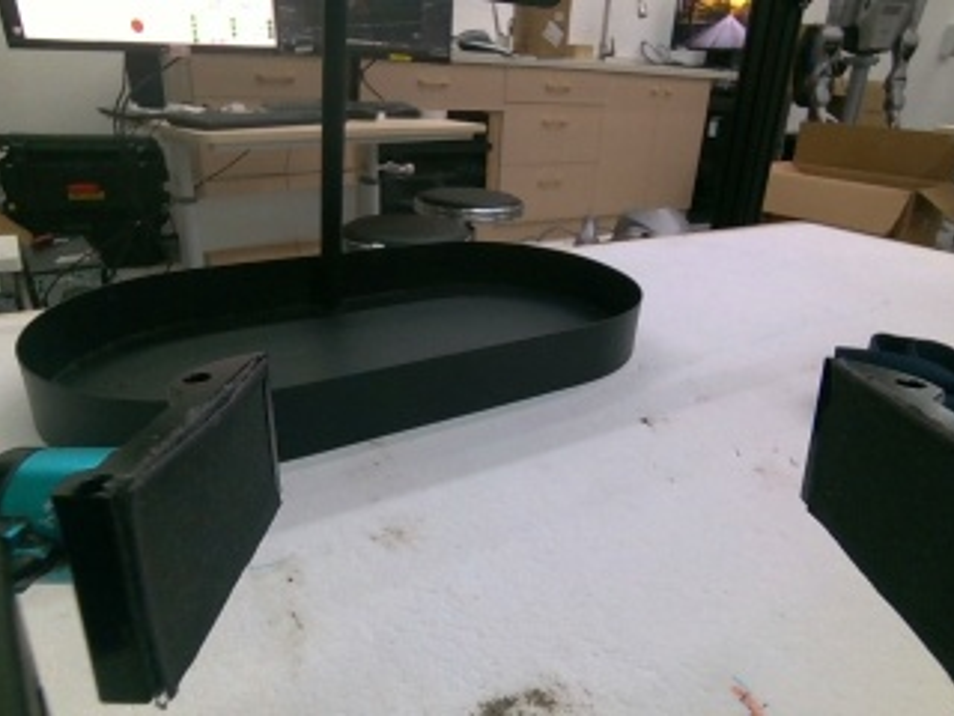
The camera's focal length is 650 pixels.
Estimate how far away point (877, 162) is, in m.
2.10
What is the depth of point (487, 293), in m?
0.42
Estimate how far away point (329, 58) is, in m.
0.32
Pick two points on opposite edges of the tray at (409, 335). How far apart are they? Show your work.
True size ≈ 25.2 cm
Edges: (29, 388), (636, 320)
Size in the image = sqrt((636 - 29)^2 + (388 - 320)^2) = 611 px
